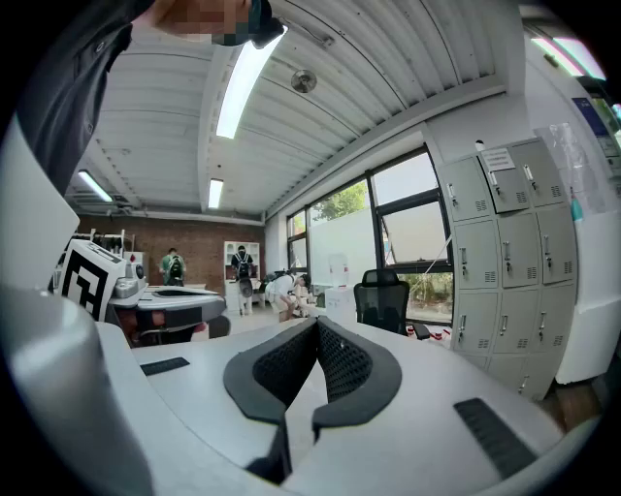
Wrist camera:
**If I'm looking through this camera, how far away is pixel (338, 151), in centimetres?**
about 199.8 cm

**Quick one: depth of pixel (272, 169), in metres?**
about 2.323 m

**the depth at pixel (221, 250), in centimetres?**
about 368.8 cm

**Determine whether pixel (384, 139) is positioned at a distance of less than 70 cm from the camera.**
no

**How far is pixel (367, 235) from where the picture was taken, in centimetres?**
about 208.2 cm

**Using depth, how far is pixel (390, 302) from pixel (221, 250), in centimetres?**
about 417.1 cm

